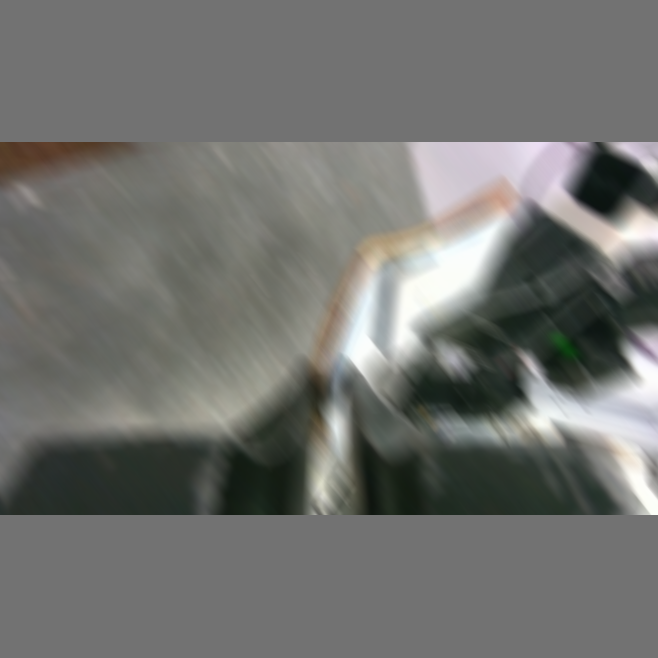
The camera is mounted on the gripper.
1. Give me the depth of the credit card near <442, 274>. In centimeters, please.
17.3 cm
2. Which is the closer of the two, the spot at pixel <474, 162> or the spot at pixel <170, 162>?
The spot at pixel <170, 162>
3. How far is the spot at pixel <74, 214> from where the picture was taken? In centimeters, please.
19.3 cm
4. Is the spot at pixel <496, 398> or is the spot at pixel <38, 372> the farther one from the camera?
The spot at pixel <496, 398>
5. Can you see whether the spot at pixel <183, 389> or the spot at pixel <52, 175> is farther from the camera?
The spot at pixel <183, 389>
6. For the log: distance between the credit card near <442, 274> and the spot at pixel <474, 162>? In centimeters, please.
54.6 cm
